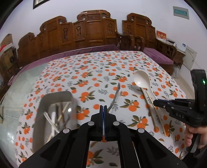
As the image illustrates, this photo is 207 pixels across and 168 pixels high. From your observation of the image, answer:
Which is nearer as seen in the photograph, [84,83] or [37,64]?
[84,83]

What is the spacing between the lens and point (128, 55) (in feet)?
1.793

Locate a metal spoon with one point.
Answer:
(115,95)

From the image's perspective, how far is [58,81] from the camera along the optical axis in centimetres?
35.0

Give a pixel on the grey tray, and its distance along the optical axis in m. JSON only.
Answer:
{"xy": [41, 107], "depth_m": 0.197}

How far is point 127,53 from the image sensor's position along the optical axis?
0.587 meters

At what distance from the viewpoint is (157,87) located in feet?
0.991

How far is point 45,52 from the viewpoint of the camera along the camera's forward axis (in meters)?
1.007

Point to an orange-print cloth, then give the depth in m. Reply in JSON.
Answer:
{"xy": [90, 72], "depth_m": 0.388}

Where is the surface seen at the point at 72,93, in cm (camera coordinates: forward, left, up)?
(29.3, 12.0, -2.0)

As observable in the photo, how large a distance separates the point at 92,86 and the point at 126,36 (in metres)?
0.739

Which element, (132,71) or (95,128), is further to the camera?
(132,71)

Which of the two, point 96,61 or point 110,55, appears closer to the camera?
point 96,61

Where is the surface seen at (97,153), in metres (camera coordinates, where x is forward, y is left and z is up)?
(0.148, 0.014, -0.162)

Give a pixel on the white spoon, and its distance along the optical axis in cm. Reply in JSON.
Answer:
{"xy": [141, 78], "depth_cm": 23.5}

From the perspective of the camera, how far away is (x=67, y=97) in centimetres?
24.3

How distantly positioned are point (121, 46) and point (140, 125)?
0.986m

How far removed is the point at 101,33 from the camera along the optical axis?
1.014 meters

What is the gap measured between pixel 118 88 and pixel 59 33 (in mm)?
1308

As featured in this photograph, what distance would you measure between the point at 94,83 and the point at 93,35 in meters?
1.055

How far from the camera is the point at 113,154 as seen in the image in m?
0.145
